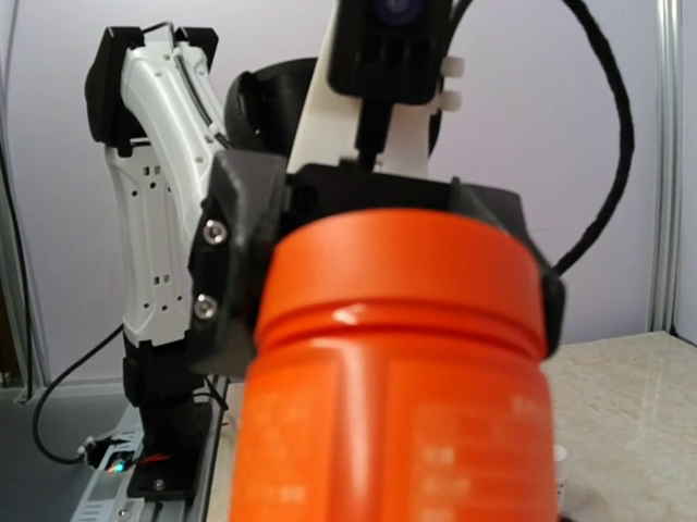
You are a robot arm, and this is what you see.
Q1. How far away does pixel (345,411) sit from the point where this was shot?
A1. Roughly 0.068 meters.

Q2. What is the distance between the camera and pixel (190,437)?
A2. Roughly 0.583 meters.

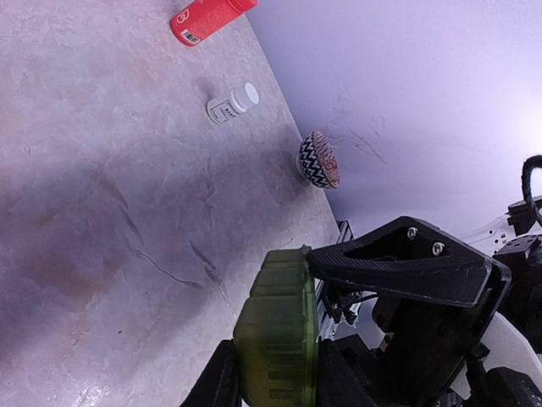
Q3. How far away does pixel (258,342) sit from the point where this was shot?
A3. Roughly 0.075 meters.

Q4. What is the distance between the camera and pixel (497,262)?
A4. Roughly 0.116 meters.

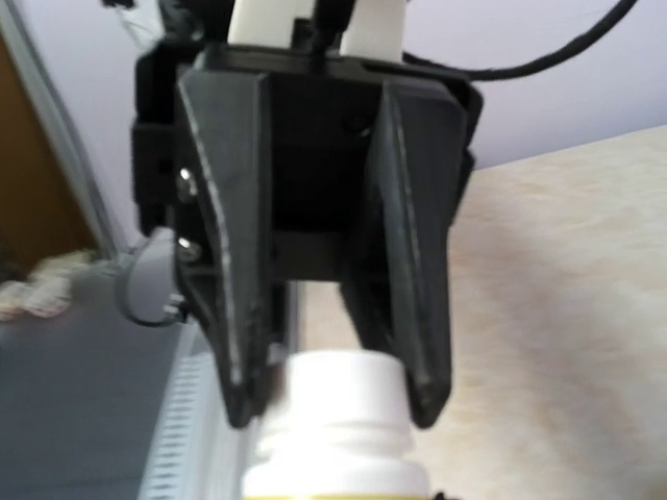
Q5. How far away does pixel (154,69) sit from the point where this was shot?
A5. Roughly 0.136 meters.

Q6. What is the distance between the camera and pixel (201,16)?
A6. Roughly 0.234 meters.

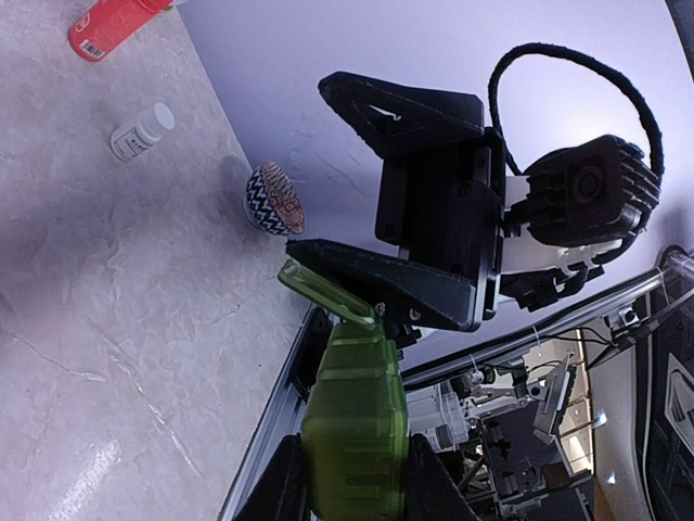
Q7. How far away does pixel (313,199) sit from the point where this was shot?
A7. Roughly 0.703 meters.

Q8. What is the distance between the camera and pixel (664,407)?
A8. Roughly 2.947 meters.

